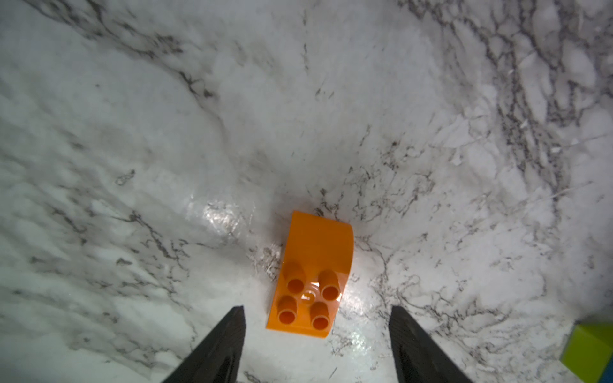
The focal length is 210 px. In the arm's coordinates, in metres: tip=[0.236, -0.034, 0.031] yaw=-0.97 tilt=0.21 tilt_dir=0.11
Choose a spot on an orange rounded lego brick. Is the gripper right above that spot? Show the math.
Orange rounded lego brick: pixel (310, 275)
Where the gripper would land: (313, 312)
Offset right in the image ≈ 0.000 m
Offset up in the image ≈ 0.017 m
Image right, in the arm's axes = (cos(yaw), sin(yaw)) = (cos(-0.97), sin(-0.97)) = (0.565, -0.825)
Image up, in the arm's axes = (-sin(yaw), cos(yaw)) = (0.825, 0.565)
Move = offset right · image right + offset up · image up = 0.000 · (0.565, -0.825) + 0.017 · (0.825, 0.565) = (0.014, 0.010) m
Goal = tip + move = (0.236, -0.034) + (0.014, 0.010) = (0.250, -0.024) m
Distance to move = √(0.014² + 0.010²) = 0.017 m
Lined up (within 0.02 m)? 0.017 < 0.02, so yes
